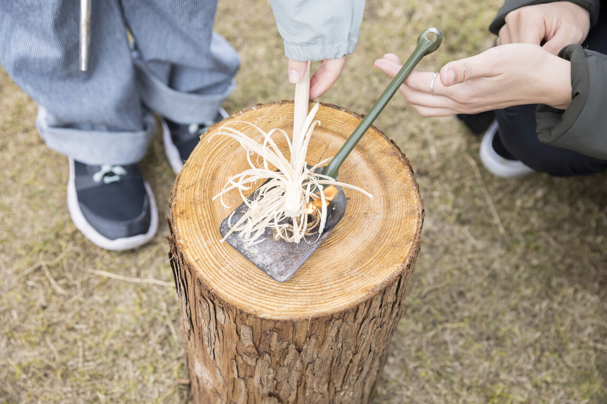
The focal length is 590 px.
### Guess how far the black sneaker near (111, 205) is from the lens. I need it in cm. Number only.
72.4

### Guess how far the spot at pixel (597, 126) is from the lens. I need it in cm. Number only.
50.3

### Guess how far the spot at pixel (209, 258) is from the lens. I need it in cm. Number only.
45.3

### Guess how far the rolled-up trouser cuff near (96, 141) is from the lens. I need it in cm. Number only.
69.8

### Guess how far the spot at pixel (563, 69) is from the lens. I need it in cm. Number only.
50.2

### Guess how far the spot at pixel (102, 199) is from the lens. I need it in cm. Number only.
72.6

